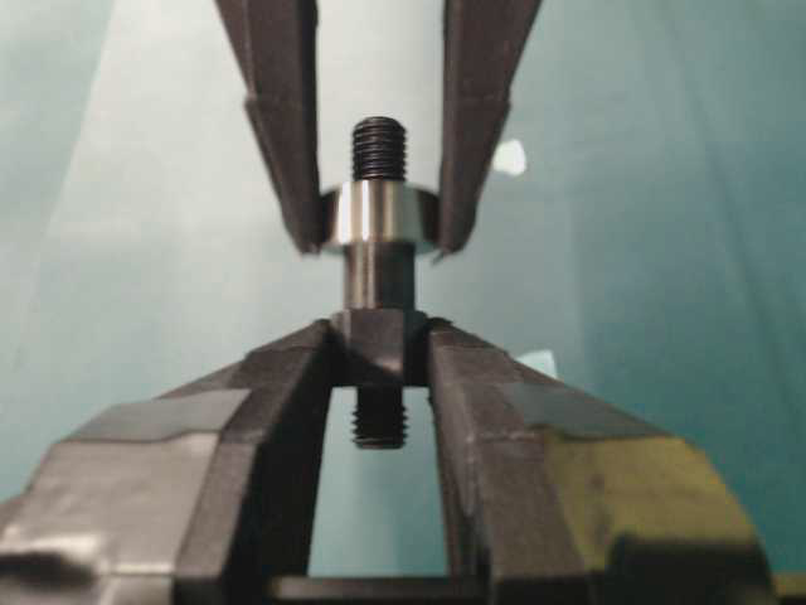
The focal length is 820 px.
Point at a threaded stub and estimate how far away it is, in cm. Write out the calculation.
Location: (379, 138)
Endpoints: (379, 116), (379, 178)
Apparent size = 178 - 116 = 62 px
True size ≈ 1.2 cm
Distance from the camera = focal length * true size / apparent size = 820 * 1.2 / 62 = 15.9 cm
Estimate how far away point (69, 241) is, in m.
0.294
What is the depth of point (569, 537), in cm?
6.7
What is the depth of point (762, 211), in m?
0.260
